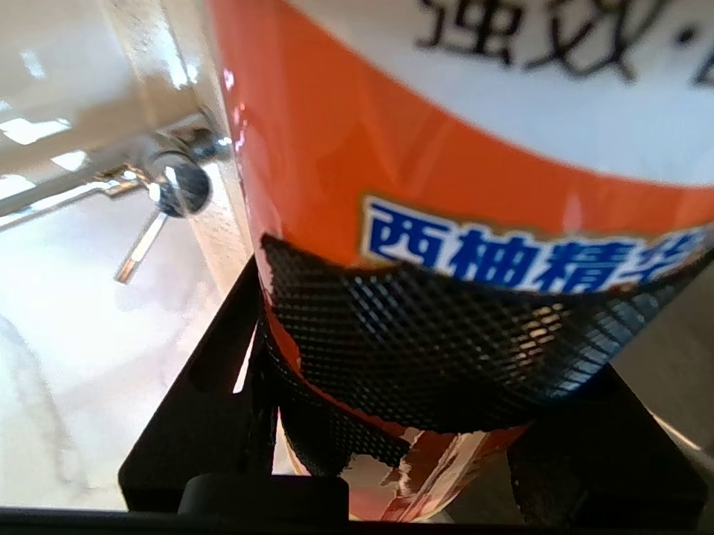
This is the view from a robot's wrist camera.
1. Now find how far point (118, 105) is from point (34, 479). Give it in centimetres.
Approximately 49.0 centimetres.
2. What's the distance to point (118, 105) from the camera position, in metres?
It's about 0.423 metres away.
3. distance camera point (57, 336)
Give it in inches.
Looks like 20.2 inches.
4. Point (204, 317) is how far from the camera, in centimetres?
It's 61.1 centimetres away.
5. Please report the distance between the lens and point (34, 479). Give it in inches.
Its depth is about 23.2 inches.
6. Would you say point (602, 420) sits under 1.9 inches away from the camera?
Nope
